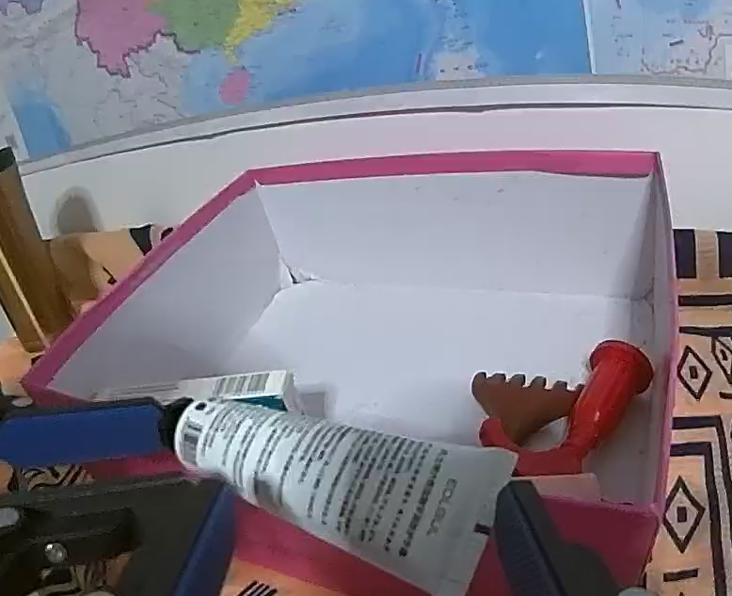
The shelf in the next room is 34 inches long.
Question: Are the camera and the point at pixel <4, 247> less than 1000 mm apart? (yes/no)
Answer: Yes.

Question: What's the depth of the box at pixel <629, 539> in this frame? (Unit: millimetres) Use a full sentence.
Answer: The scene depth at the box at pixel <629, 539> is 137 mm.

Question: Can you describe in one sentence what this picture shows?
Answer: A gripper holds a white tube with printed text over an open white box with a pink rim, which has a few items inside and sits on a patterned cloth in front of a map.

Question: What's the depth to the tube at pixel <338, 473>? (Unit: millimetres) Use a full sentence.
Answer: The camera is separated from the tube at pixel <338, 473> by 130 mm.

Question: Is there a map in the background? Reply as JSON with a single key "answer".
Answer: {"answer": "yes"}

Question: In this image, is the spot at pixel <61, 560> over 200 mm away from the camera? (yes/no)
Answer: No.

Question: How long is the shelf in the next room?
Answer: The shelf in the next room is 34 inches long.

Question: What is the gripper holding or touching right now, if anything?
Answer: A white tube with printed text

